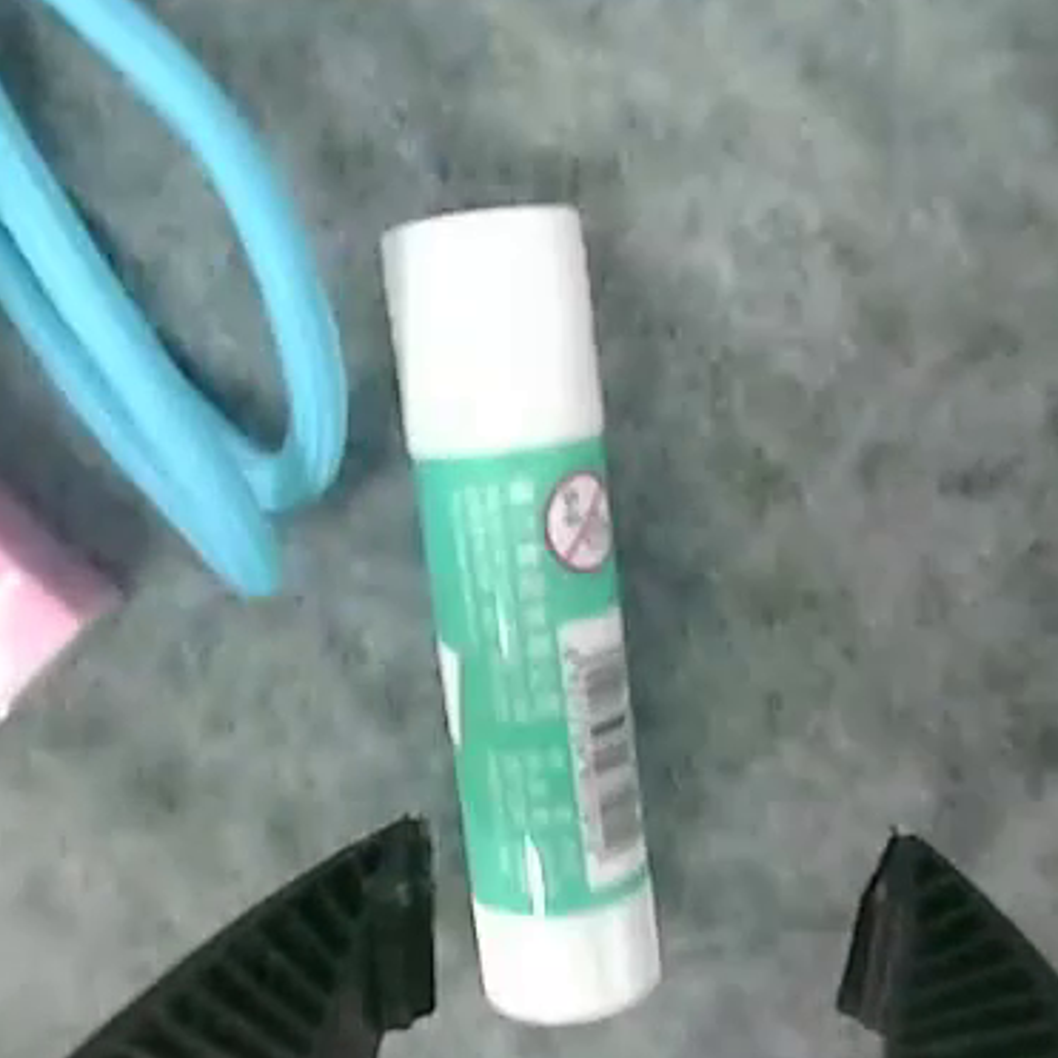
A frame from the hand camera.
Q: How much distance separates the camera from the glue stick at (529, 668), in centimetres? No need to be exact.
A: around 13 centimetres
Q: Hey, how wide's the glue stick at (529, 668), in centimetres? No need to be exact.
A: around 2 centimetres
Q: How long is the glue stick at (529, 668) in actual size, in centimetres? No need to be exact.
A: around 9 centimetres
